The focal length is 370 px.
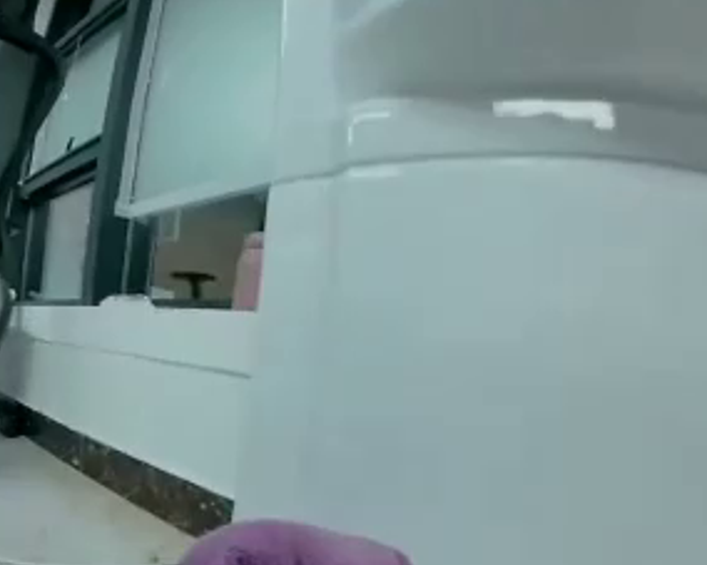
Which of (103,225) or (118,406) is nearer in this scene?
(118,406)

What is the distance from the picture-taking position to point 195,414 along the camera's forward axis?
1.663 feet

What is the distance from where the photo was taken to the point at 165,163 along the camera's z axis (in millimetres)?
1135

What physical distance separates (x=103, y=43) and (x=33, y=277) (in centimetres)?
122.7

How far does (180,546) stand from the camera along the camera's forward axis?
427 millimetres

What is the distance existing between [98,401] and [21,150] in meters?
0.628

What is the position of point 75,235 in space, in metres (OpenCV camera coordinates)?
(-1.192, -0.278, 1.393)

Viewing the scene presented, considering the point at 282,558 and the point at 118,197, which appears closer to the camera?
the point at 282,558

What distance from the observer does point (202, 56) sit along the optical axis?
115.6 centimetres

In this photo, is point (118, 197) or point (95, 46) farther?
point (95, 46)

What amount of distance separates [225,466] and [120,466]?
26.7 centimetres

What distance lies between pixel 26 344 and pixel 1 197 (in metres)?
0.406

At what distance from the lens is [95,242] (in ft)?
3.457

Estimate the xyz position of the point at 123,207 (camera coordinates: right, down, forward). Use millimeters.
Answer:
(-750, -293, 1135)

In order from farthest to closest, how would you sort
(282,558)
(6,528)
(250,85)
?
(250,85), (6,528), (282,558)

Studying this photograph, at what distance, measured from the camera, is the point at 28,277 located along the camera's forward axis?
146.5 centimetres

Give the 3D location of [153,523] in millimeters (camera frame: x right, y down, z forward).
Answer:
(-305, 393, 466)

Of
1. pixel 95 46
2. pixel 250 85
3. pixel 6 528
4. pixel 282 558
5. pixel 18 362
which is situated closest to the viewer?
pixel 282 558

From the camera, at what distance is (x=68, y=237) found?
4.644ft

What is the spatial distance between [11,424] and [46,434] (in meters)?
0.167

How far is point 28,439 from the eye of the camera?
66.9 cm

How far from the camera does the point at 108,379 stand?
1.944 feet

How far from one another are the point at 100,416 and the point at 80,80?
173.6 cm
